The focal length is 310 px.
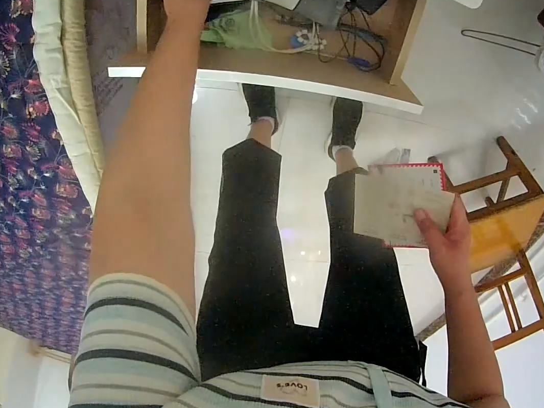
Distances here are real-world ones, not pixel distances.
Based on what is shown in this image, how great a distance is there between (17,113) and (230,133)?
55.0 cm

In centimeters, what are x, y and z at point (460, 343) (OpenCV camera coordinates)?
(24.7, 18.6, 32.8)

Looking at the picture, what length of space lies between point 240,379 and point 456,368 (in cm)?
31.8

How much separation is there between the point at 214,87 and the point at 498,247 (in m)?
1.19

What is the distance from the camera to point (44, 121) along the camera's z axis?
1.346ft

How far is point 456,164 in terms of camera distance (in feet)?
3.37

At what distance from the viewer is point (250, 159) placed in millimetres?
679

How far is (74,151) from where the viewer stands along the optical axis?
46.8cm

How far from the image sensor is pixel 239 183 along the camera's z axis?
25.25 inches

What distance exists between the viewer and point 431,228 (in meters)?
0.34

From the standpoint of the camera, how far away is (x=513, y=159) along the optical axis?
858 millimetres

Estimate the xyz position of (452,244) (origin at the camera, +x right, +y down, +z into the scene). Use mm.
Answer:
(216, 49, 328)

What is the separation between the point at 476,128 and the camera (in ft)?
4.09

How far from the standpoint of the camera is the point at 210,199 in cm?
84.2

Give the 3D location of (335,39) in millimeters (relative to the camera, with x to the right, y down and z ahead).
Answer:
(99, -257, 434)
